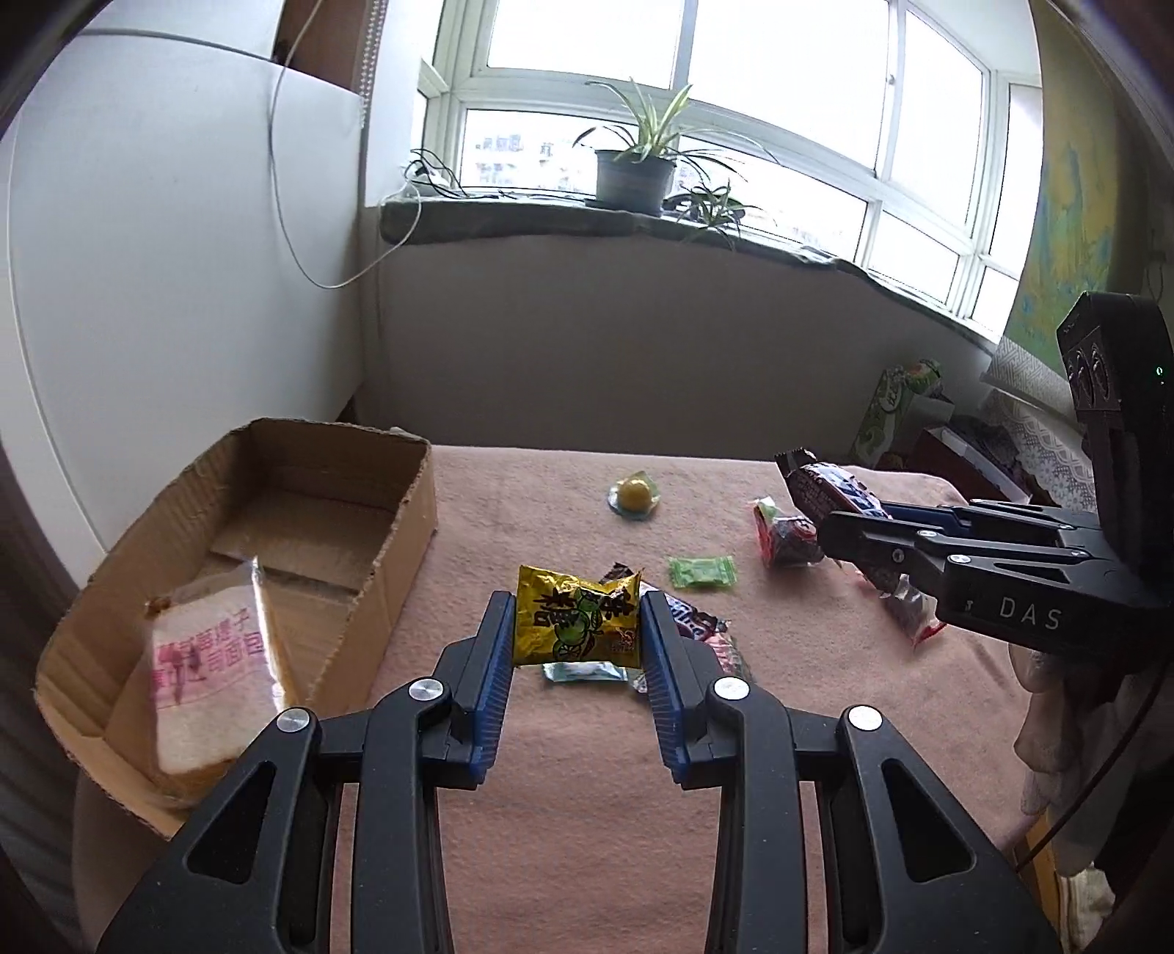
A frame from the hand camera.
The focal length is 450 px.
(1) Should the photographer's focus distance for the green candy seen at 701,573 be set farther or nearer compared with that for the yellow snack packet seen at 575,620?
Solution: Farther.
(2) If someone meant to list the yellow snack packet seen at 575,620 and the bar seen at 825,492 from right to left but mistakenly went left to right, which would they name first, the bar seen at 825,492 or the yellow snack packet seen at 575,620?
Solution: The yellow snack packet.
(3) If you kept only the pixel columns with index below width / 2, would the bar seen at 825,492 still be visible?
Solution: No.
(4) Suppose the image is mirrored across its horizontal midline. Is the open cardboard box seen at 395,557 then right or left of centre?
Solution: Left.
